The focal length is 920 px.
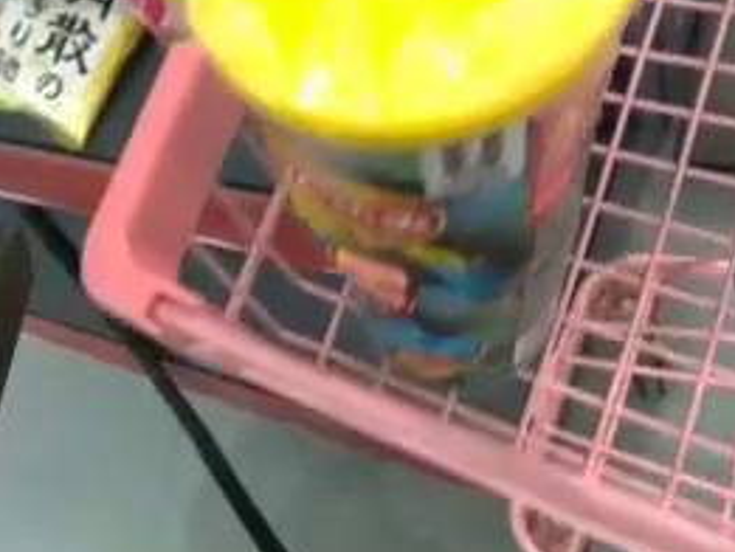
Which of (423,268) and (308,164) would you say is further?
(423,268)

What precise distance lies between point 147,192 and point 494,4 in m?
0.147

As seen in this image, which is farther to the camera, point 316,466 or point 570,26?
point 316,466

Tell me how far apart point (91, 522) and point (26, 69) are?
67.4cm

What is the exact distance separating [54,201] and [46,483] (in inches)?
24.93

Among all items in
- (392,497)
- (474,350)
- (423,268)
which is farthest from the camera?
(392,497)

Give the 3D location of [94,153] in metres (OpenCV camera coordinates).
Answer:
(-0.165, -0.073, 0.548)

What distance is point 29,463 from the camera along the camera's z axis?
3.715 feet

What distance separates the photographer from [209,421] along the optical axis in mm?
1030

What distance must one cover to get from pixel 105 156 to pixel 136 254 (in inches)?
12.81

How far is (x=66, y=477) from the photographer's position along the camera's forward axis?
1106 mm

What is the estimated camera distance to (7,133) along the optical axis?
0.581 meters

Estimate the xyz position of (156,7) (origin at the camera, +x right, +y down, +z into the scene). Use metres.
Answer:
(-0.111, -0.141, 0.480)

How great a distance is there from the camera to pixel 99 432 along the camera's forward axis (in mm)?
1107

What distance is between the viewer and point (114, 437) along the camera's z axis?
43.12 inches

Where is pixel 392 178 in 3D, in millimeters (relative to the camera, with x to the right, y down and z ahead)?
(4, -15, 145)

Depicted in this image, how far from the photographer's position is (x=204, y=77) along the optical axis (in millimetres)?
257

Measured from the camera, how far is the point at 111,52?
0.550 m

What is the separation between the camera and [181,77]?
255 millimetres

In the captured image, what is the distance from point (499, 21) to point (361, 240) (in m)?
0.080

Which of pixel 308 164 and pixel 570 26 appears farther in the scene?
pixel 308 164

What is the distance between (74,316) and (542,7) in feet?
3.267

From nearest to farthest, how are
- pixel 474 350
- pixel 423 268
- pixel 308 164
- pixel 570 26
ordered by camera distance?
pixel 570 26, pixel 308 164, pixel 423 268, pixel 474 350
